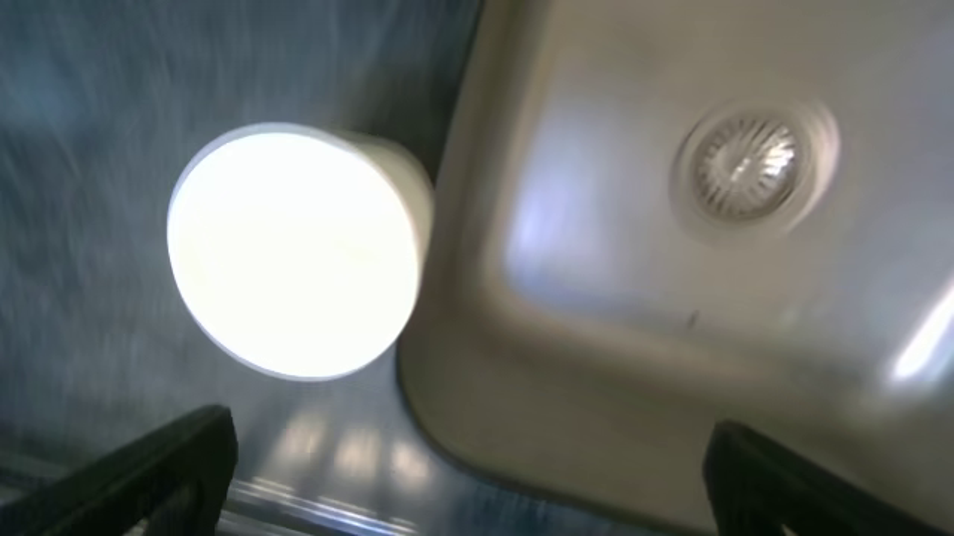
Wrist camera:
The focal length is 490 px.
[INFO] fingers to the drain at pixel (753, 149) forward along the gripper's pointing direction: 14 cm
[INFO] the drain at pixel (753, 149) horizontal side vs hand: Right
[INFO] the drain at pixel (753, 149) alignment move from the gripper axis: Right 12 cm, up 2 cm
